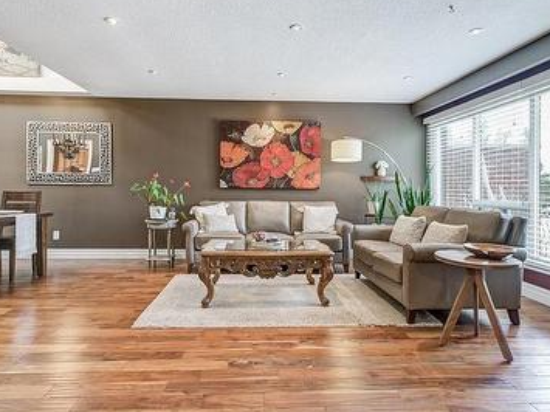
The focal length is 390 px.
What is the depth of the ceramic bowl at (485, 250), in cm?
242.4
